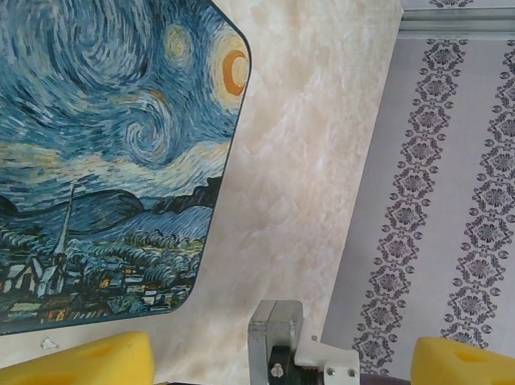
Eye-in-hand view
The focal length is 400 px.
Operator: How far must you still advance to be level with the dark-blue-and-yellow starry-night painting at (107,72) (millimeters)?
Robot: ~58 mm
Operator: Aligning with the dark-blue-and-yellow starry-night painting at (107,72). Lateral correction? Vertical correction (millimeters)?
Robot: 54 mm left / 57 mm up
